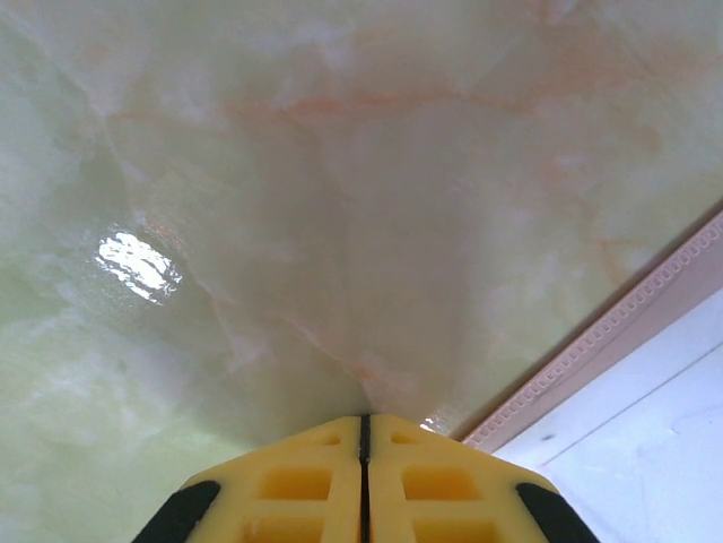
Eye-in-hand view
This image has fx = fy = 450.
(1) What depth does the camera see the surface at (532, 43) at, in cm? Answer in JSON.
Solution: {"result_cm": 6.5}
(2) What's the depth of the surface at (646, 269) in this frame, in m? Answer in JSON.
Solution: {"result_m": 0.082}
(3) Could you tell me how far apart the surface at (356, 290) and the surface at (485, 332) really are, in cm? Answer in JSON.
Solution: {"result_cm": 2.6}
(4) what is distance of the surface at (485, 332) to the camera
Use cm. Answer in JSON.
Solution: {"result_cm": 8.5}
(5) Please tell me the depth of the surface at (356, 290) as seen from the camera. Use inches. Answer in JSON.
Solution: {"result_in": 3.1}
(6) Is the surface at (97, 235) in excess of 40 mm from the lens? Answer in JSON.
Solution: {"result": true}
